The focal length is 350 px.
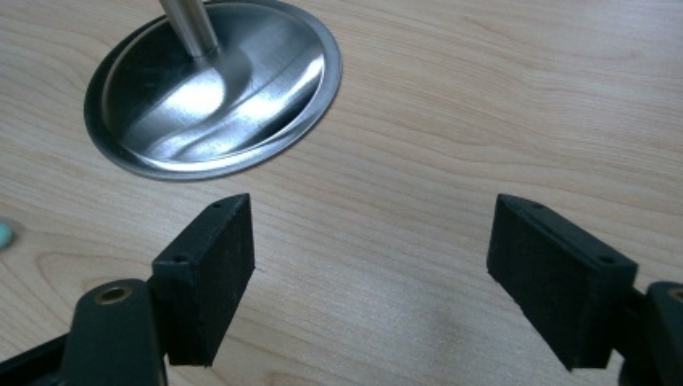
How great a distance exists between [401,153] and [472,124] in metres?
0.041

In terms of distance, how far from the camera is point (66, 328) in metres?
0.137

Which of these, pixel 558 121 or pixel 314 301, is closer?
pixel 314 301

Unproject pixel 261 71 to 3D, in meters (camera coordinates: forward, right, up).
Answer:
(0.195, -0.044, 0.067)

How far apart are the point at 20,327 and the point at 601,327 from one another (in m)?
0.192

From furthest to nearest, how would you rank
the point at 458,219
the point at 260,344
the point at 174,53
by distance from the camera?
1. the point at 174,53
2. the point at 458,219
3. the point at 260,344

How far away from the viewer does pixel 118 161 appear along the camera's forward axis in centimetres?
17.4

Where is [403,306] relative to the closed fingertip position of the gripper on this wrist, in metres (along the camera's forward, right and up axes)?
(0.022, 0.015, -0.037)

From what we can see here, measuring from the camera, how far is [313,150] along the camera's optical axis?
0.174 m

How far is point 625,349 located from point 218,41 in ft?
0.713

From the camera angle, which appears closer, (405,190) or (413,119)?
(405,190)

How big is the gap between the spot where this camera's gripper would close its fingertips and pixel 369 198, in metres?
0.047

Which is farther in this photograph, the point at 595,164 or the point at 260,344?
the point at 595,164

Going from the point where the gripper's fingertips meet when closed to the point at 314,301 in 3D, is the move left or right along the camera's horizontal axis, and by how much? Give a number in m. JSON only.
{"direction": "left", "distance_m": 0.019}

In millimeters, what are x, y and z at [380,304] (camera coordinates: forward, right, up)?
(136, 16, -44)

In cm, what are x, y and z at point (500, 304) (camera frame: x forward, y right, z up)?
(13.3, 6.1, -4.3)

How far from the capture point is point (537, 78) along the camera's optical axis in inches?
7.53

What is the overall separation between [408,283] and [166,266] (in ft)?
0.321

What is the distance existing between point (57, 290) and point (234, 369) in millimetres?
85

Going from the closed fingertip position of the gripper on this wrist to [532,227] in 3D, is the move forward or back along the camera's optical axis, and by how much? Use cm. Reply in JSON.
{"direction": "back", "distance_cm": 3.4}

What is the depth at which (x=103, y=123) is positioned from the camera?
18.6 cm

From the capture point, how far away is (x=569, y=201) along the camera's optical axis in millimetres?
153

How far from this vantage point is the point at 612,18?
0.697ft

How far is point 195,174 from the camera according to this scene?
168 mm

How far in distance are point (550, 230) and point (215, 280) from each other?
7.2 cm

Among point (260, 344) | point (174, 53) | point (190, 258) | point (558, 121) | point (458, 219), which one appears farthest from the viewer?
point (174, 53)

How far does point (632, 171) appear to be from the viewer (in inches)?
6.27
